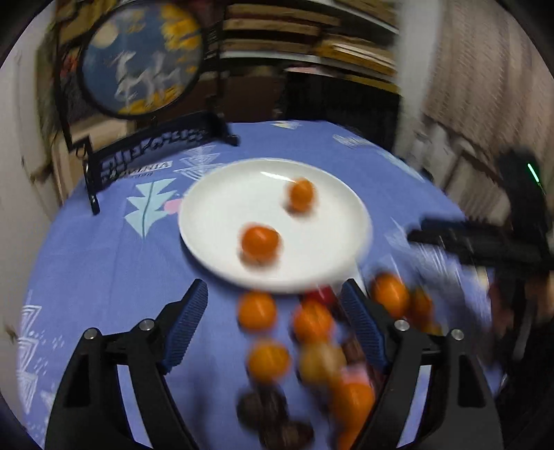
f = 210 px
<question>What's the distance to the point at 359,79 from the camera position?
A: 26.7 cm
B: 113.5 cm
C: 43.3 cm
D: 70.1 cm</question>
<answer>B</answer>
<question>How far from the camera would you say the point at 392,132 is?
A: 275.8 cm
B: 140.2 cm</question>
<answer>B</answer>
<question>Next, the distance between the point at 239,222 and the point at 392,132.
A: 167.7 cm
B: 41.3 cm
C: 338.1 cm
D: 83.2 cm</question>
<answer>A</answer>
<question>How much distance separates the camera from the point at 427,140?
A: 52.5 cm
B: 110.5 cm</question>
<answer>B</answer>
